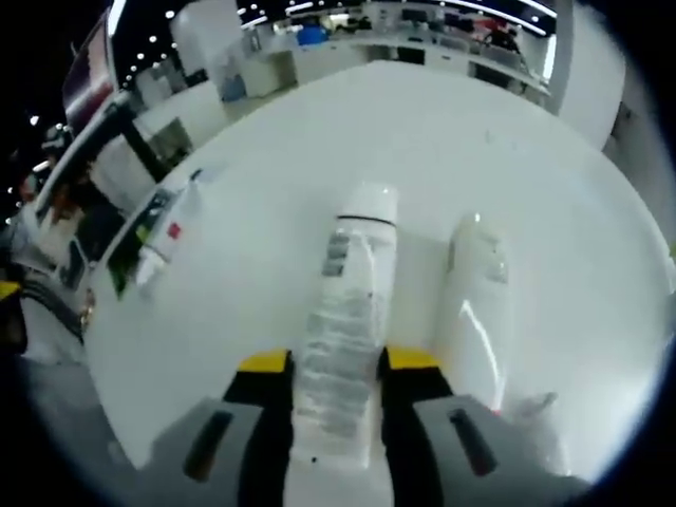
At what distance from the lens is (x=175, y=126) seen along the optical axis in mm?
1151

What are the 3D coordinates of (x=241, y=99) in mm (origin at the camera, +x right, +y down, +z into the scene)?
(-1655, -2599, 2868)

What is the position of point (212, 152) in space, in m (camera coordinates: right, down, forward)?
(-0.204, -0.161, 0.293)

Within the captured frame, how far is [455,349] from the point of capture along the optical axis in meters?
0.091

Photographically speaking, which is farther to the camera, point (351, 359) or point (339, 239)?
point (339, 239)

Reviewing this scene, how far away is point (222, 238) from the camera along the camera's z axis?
185 mm

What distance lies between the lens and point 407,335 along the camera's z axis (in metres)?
0.125

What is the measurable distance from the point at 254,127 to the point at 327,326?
35.7cm

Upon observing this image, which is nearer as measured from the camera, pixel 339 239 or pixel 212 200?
pixel 339 239

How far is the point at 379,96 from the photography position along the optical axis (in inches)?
13.29

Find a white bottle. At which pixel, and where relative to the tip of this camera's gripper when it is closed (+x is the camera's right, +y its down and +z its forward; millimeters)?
[474, 302], offset (59, -29, -31)

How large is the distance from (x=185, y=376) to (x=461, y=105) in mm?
560

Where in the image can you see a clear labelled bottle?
[346,318]

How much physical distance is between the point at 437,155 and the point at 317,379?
245 mm

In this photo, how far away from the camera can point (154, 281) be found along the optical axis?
0.168 metres

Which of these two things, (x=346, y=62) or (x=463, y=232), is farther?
(x=346, y=62)

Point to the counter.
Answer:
(275, 179)

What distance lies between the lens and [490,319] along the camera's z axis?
88 millimetres

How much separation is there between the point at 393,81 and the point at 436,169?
37.8 cm

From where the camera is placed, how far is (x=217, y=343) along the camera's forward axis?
0.132m
